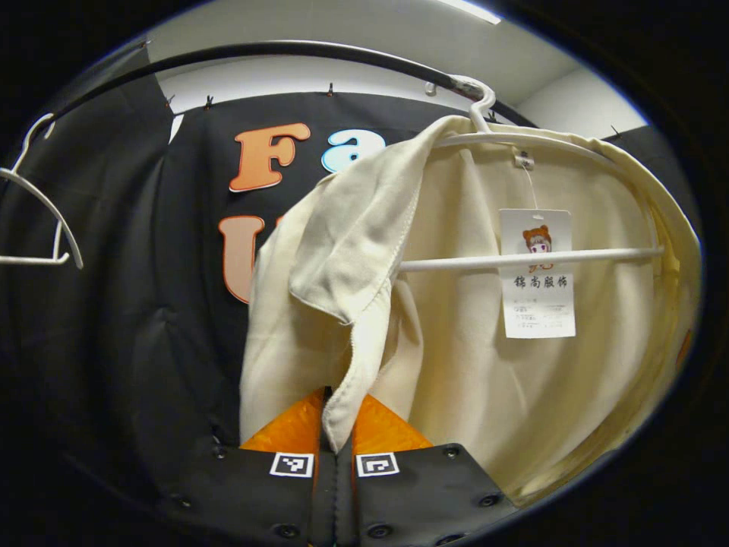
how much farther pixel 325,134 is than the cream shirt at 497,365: 24.9 inches
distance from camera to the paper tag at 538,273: 4.6 inches
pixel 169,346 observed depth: 22.3 inches
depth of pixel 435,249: 5.9 inches
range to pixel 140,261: 20.3 inches
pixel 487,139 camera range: 5.1 inches
